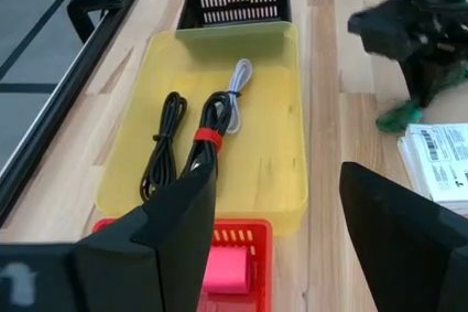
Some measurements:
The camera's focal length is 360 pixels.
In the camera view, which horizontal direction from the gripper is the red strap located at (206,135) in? Left.
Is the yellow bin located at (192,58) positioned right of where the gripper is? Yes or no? No.
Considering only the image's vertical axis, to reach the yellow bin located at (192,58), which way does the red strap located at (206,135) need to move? Up.
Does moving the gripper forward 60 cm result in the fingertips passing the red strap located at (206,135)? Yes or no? Yes.
